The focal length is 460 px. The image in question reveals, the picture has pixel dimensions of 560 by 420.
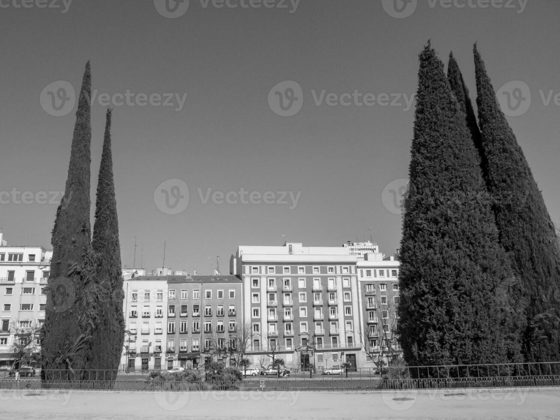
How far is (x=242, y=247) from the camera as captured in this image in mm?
66312

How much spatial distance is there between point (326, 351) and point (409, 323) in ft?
147

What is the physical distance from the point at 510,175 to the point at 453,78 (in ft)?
21.5

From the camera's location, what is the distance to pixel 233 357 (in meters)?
57.5

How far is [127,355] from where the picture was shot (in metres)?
57.5

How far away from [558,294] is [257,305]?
1881 inches

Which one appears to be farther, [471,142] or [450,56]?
[450,56]

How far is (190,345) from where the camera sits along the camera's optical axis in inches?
2368

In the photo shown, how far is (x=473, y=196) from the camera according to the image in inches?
759

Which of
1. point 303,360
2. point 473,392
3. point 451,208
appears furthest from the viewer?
point 303,360

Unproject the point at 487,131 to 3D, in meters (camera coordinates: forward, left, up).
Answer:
(20.91, -9.48, 3.59)

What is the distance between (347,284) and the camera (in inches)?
2596

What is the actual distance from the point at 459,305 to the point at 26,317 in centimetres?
5272

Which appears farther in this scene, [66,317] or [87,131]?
[87,131]

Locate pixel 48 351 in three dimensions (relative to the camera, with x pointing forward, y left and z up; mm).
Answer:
(21125, 10708, -6542)

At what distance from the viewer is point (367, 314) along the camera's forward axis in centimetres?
6600

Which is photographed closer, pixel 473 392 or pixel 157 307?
pixel 473 392

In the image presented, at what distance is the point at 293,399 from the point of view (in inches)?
633

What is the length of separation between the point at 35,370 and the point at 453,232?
43.2 m

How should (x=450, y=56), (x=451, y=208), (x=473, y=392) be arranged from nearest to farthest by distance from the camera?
(x=473, y=392) → (x=451, y=208) → (x=450, y=56)

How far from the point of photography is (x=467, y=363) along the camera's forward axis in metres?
17.3

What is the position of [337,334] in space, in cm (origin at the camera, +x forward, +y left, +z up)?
(6297, -791, -1714)

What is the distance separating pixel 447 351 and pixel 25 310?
52.6 m
